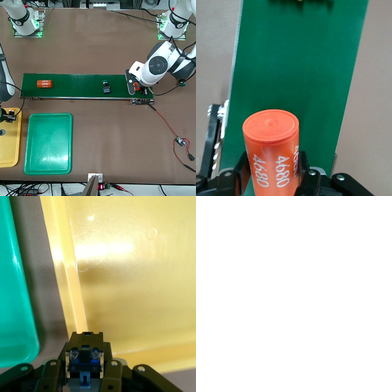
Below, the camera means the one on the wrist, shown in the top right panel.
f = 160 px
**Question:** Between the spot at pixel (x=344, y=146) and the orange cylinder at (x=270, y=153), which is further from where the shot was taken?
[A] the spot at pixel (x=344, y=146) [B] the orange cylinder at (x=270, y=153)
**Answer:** A

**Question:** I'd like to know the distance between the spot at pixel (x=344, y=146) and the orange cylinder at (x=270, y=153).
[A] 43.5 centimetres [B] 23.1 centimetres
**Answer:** B

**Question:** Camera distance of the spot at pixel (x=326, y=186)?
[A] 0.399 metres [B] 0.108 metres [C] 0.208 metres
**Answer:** B

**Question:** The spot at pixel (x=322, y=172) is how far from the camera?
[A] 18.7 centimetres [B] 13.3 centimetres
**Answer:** A

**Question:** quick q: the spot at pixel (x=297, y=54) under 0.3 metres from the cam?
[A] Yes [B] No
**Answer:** A

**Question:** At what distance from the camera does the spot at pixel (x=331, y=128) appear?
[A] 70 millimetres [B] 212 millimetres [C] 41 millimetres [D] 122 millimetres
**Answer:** B

